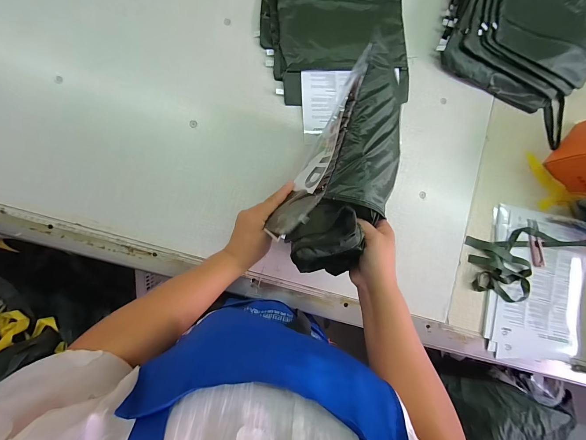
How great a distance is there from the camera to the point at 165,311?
32.8 centimetres

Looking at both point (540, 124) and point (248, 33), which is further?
point (540, 124)

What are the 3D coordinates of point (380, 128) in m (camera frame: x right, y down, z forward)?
(0.112, -0.118, 0.357)

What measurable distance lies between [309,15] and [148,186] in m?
0.47

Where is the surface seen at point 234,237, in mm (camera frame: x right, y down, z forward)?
(-88, 26, 411)

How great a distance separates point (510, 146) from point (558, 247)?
0.25 m

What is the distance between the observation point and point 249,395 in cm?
19.6

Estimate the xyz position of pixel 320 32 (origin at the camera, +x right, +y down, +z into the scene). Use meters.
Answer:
(0.056, -0.381, 0.562)

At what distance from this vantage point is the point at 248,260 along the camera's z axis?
1.302 feet

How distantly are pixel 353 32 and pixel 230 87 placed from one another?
28.0 cm

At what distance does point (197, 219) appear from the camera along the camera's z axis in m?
0.52

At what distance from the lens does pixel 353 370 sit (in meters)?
0.24

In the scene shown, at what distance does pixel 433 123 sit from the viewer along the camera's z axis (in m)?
0.61

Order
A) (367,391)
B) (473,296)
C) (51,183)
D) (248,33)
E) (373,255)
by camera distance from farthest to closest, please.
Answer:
(473,296)
(248,33)
(51,183)
(373,255)
(367,391)

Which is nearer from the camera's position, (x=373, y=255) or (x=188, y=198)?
(x=373, y=255)

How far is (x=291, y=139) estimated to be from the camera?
1.820 ft

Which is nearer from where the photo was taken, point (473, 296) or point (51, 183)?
point (51, 183)

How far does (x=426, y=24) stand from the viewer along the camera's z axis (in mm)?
608

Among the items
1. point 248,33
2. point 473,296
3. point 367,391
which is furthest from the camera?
point 473,296

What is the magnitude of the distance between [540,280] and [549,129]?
1.145 ft

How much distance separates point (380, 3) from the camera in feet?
1.93

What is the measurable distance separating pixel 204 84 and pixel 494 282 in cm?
72.9

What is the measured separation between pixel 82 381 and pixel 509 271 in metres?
0.75
